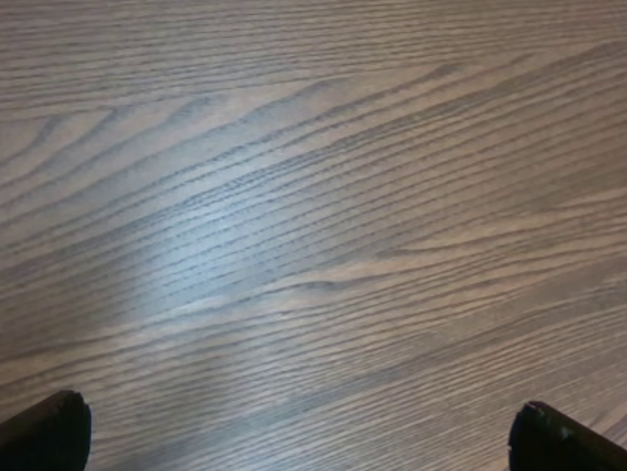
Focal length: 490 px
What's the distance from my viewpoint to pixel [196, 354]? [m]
0.283

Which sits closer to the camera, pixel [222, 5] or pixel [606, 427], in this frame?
pixel [222, 5]

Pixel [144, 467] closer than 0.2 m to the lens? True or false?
false

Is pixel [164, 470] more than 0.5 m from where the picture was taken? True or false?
false

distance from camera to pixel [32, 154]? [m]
0.264

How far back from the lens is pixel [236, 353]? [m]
0.290

